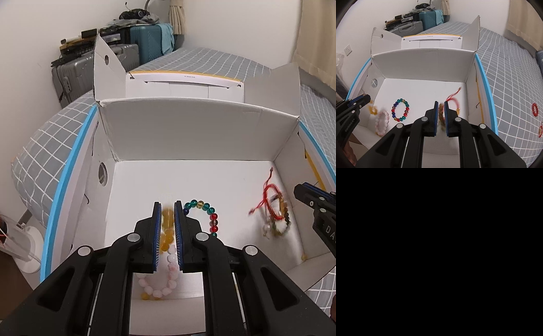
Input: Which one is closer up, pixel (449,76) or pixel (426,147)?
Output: Pixel (426,147).
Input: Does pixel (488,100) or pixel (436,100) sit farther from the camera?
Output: Pixel (436,100).
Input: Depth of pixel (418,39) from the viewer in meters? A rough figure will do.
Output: ~0.37 m.
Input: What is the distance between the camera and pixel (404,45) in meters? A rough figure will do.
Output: ~0.38 m.
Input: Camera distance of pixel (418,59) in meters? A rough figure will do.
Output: ~0.20 m.
